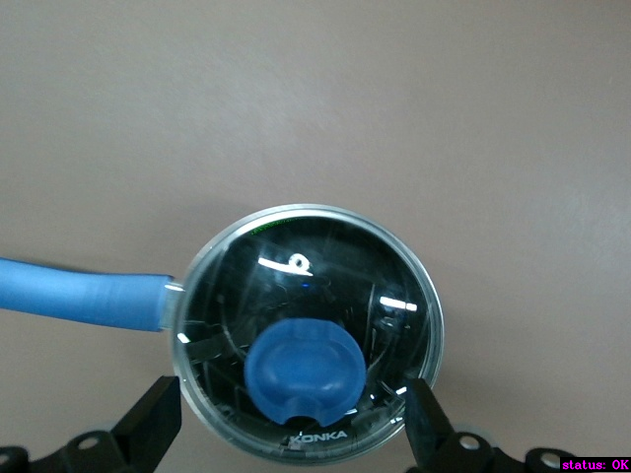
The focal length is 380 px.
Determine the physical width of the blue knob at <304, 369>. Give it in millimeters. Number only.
61

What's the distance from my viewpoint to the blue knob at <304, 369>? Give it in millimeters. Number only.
185

